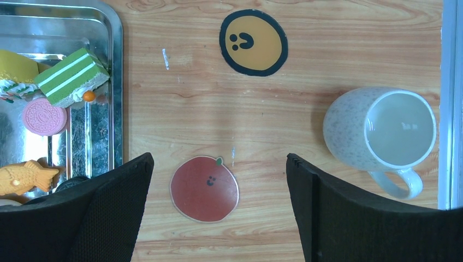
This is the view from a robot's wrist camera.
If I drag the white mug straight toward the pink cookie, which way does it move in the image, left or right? left
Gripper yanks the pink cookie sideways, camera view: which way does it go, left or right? right
